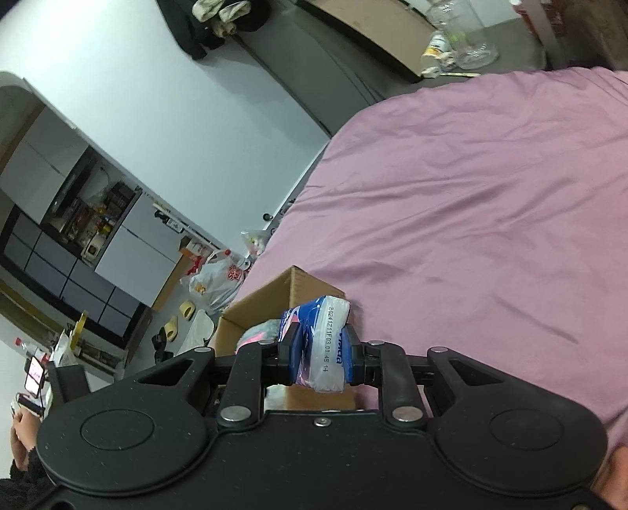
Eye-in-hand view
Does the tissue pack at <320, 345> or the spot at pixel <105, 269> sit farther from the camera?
spot at pixel <105, 269>

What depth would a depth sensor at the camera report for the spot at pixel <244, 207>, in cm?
143.4

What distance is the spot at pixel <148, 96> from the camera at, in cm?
102.0

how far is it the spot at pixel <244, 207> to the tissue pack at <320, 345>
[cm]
140.3

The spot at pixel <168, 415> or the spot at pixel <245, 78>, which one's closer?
spot at pixel <168, 415>

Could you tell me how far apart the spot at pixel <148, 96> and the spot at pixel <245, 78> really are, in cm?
51.3

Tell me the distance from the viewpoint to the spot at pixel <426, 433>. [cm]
5.1

